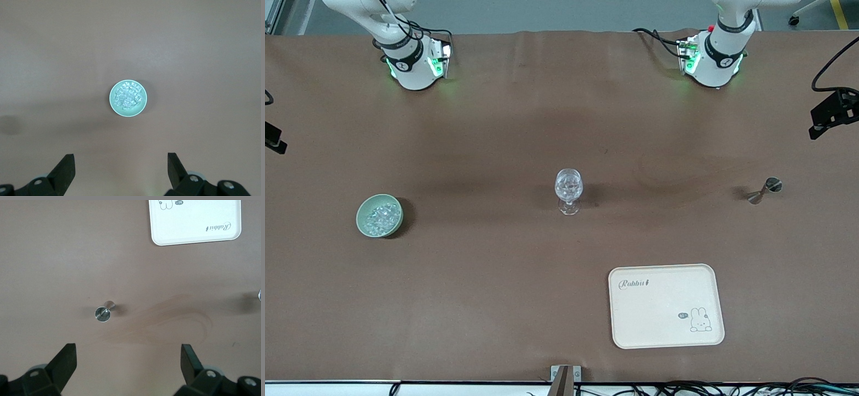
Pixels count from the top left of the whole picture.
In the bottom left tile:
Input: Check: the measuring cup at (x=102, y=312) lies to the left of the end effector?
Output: Yes
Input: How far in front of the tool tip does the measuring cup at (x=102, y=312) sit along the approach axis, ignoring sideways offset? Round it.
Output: 38 cm
